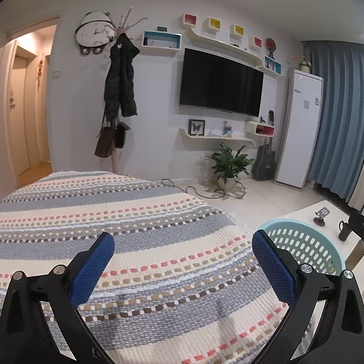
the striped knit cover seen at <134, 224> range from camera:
10.2 inches.
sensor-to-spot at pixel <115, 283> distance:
6.3 inches.
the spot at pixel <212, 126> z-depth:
74.3 inches.
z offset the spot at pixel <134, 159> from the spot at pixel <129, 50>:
30.5 inches.
